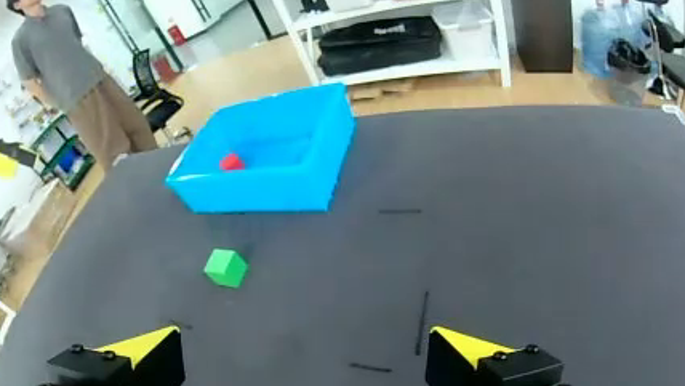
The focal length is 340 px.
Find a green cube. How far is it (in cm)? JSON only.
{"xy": [226, 268], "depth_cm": 34.7}
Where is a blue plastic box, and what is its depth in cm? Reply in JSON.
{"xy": [293, 135], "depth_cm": 50.7}
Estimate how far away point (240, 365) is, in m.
0.29
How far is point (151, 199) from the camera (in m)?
0.57
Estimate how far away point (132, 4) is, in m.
3.13
